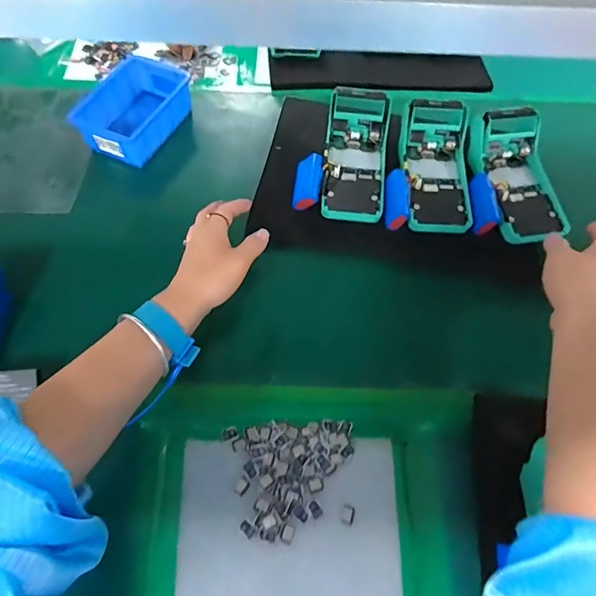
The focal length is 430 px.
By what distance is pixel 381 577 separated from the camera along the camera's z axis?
37.3 centimetres

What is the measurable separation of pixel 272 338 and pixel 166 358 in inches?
5.31

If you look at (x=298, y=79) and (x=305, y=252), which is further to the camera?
(x=298, y=79)

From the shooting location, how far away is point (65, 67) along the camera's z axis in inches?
27.25

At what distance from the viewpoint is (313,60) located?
0.706m

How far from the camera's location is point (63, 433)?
0.327m

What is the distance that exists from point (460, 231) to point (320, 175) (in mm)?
179

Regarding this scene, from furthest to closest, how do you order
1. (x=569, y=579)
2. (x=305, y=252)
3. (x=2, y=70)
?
(x=2, y=70)
(x=305, y=252)
(x=569, y=579)

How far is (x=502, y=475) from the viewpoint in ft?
1.302

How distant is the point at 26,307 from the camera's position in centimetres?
47.1

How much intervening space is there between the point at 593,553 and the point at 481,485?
186 millimetres

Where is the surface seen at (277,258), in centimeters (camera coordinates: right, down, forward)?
(-2.4, -4.6, 50.6)

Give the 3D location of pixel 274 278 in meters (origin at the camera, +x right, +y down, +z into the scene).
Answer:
(-0.028, -0.023, 0.502)

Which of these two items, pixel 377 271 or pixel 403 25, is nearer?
pixel 403 25

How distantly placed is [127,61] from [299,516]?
1.972 feet

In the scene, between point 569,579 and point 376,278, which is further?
point 376,278

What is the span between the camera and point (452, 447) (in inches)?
16.62

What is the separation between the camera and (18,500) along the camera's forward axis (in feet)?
0.852

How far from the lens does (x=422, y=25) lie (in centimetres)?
15.3

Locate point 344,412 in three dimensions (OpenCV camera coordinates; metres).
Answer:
(0.047, 0.115, 0.435)

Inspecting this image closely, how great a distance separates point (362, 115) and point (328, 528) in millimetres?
465

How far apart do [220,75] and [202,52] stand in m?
0.060

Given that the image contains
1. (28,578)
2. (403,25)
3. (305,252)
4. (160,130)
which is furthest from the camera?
(160,130)
